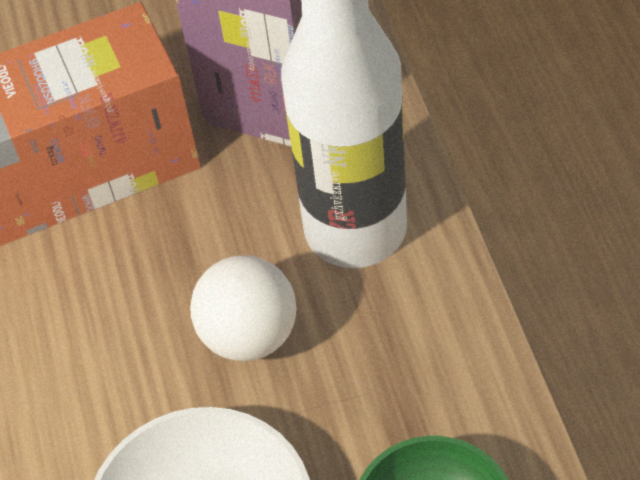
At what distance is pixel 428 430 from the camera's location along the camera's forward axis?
75.6 cm

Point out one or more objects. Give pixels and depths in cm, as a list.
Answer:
- ball (243,308): 74.4 cm

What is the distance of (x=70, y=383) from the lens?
78.7 centimetres

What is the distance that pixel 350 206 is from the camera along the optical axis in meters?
0.763

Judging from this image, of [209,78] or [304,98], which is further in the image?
[209,78]

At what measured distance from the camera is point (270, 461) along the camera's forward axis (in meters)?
0.738

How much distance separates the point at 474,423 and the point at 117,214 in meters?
0.247

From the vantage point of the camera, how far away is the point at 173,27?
92.4 centimetres

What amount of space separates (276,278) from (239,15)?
14.5 centimetres

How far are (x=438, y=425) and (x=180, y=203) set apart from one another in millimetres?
208

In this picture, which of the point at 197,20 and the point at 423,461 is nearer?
the point at 423,461

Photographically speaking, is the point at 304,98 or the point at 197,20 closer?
the point at 304,98

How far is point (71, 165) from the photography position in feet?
2.657

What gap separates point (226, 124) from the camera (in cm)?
87.1

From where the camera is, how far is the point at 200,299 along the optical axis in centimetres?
75.5

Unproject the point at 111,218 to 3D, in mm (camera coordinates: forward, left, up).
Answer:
(846, 123, 13)

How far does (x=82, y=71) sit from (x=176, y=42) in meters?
0.134

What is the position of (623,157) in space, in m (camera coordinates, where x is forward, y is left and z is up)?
(1.936, -0.409, 0.111)
